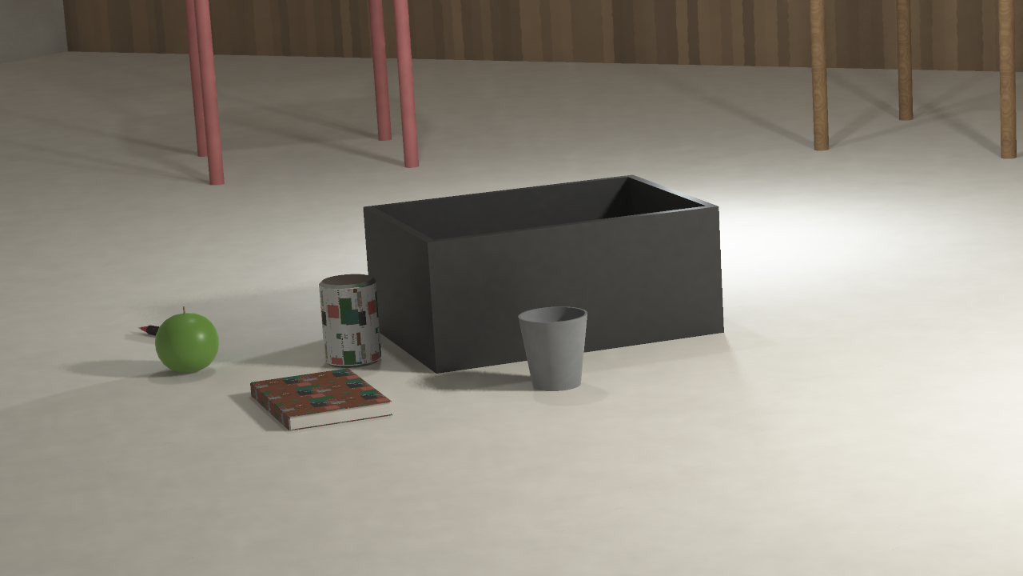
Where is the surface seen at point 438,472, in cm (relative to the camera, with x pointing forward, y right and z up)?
(257.9, -8.0, -20.1)

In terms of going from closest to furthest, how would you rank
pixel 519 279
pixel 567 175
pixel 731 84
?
pixel 519 279, pixel 567 175, pixel 731 84

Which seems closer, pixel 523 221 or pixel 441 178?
pixel 523 221

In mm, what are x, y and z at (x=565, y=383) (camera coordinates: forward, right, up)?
(2885, 66, -117)

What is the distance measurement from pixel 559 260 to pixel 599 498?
636 millimetres

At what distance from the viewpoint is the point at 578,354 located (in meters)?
2.885

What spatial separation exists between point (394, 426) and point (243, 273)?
3.241 feet

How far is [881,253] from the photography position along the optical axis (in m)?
3.564

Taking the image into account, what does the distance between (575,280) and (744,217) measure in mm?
920

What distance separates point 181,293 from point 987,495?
156.2cm

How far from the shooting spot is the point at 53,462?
106.62 inches

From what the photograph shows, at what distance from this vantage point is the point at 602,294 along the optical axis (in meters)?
3.062

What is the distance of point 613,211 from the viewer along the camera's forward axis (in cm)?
335.9

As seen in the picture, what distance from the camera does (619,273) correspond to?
306.5 centimetres

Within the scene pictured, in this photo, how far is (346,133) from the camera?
511.6cm

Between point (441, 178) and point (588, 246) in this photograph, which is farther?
point (441, 178)

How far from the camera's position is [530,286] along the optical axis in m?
3.027
